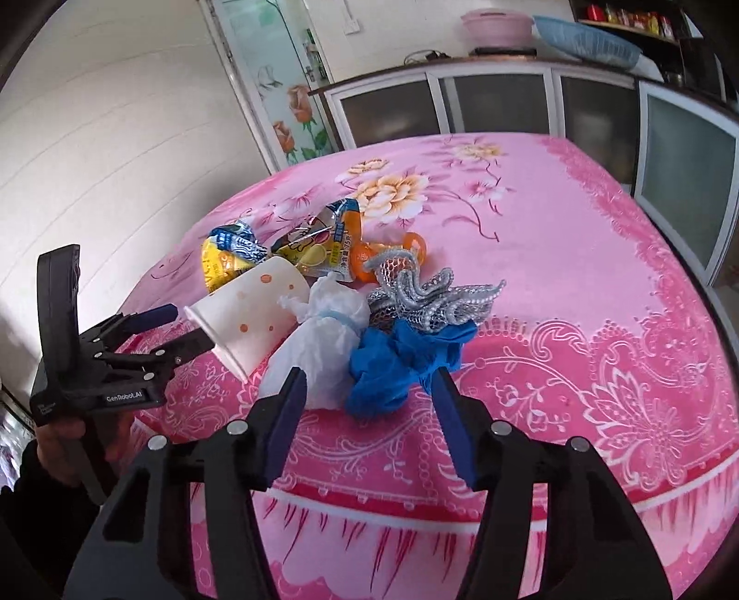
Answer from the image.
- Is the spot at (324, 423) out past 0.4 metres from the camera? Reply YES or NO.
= NO
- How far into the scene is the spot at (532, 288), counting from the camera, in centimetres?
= 19.4
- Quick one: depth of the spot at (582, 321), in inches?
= 6.3
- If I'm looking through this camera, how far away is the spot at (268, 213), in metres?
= 0.426
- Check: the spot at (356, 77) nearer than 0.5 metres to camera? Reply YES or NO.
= NO
